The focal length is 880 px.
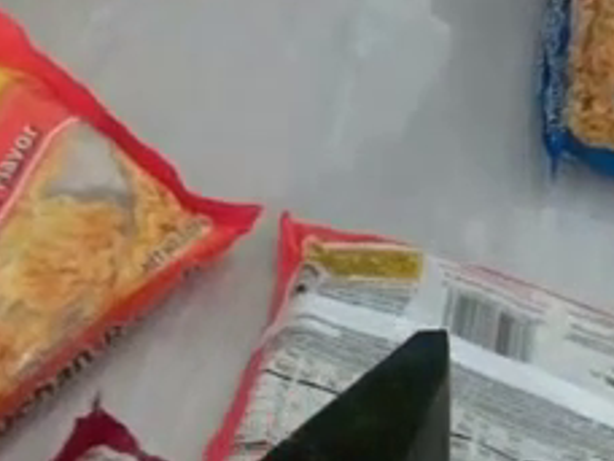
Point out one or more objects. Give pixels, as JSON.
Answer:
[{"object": "red packet", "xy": [461, 448]}]

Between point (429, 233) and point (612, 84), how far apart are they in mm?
93

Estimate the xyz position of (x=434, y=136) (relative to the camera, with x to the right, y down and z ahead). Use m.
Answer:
(0.051, -0.037, 0.341)

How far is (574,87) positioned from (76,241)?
188mm

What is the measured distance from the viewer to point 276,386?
0.235 m

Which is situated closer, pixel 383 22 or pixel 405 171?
pixel 405 171

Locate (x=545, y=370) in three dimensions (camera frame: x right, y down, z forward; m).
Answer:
(0.071, 0.042, 0.253)

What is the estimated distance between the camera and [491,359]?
0.251 m

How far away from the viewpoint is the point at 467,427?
0.779 feet

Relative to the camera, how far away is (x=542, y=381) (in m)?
0.250

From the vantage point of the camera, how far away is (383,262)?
271mm

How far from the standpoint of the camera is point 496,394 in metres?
0.245

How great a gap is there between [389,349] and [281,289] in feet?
0.140

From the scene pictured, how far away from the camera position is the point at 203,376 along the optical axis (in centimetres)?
27.3

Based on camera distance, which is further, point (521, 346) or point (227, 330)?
point (227, 330)

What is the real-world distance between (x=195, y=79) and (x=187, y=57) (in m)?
0.011

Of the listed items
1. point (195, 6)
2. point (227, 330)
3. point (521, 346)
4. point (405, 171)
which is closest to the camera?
point (521, 346)

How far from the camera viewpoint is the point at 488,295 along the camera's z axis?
267 millimetres
